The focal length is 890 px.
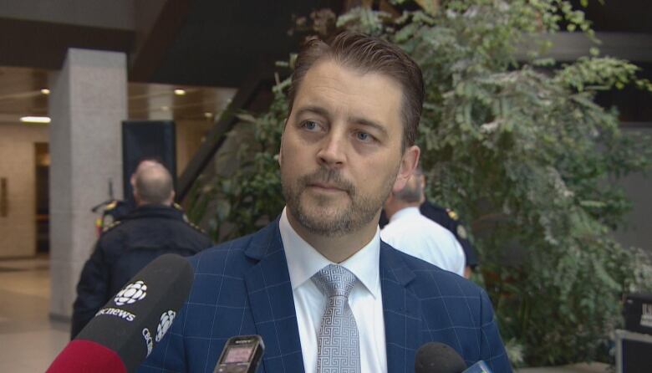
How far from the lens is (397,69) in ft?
5.32

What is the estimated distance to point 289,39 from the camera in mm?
10539

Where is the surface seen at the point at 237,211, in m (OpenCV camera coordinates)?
(-0.80, 0.22, 8.14)

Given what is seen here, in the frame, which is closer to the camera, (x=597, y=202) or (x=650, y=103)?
(x=597, y=202)

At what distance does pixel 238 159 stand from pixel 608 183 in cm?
369

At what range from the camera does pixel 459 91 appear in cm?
658

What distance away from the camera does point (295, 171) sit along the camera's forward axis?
1521 mm

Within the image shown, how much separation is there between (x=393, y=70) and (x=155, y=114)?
15.2m

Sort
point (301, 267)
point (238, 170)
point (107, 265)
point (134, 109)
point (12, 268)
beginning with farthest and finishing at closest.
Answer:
point (12, 268) → point (134, 109) → point (238, 170) → point (107, 265) → point (301, 267)

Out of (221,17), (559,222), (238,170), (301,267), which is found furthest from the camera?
(221,17)

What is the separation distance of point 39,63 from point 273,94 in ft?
9.37

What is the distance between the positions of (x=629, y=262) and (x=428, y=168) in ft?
5.74

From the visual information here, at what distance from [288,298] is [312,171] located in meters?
0.23

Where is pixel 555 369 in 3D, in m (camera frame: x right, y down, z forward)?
(1.95, 1.55, 7.60)

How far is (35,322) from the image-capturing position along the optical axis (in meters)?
10.1

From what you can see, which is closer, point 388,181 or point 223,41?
point 388,181

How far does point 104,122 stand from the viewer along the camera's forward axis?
9.59 m

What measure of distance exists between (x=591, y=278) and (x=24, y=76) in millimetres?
7040

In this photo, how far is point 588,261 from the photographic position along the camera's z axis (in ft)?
22.4

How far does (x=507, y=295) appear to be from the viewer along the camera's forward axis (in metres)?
7.84

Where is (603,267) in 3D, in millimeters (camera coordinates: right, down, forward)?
(2137, 622, 6898)

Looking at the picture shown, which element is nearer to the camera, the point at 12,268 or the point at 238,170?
the point at 238,170

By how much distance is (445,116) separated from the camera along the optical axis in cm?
687
